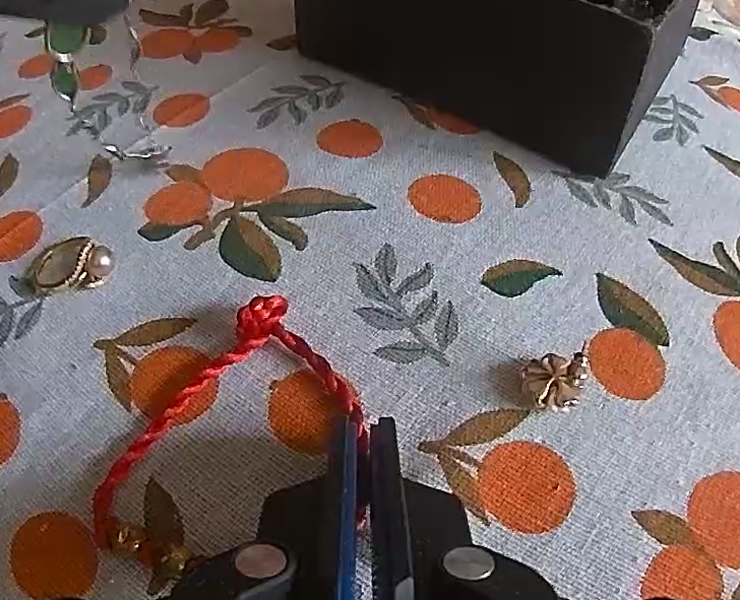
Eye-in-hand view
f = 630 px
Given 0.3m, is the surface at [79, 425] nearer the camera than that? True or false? true
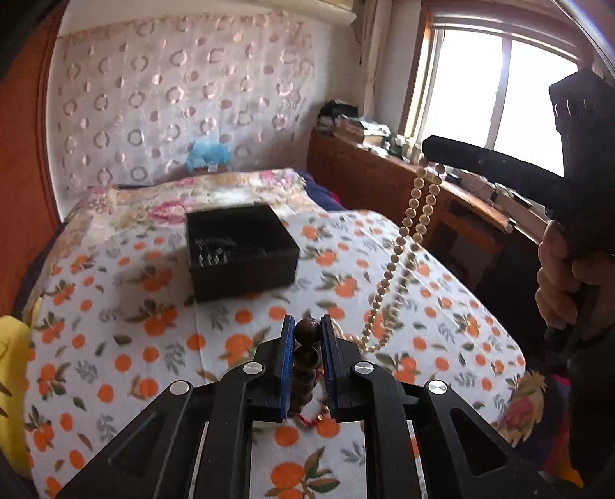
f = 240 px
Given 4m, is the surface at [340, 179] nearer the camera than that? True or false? true
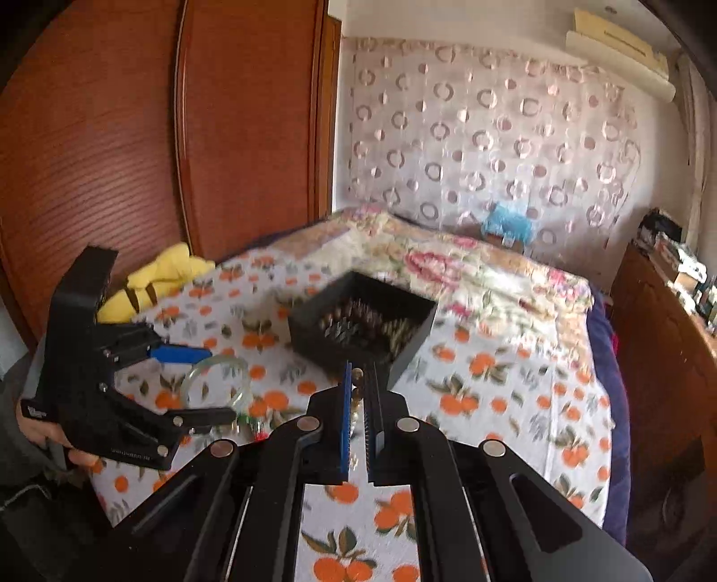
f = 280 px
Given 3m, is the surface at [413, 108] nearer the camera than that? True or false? true
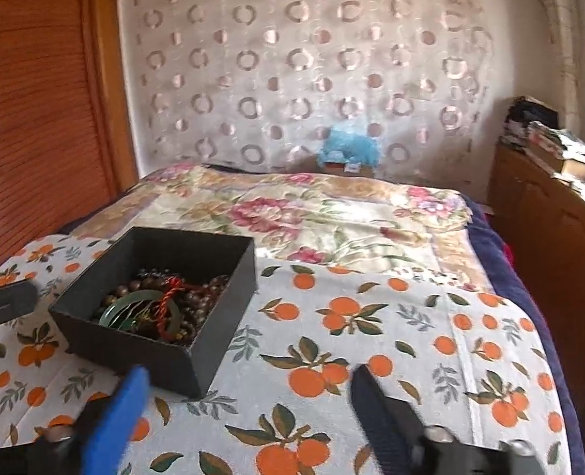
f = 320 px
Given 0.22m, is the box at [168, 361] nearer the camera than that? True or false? true
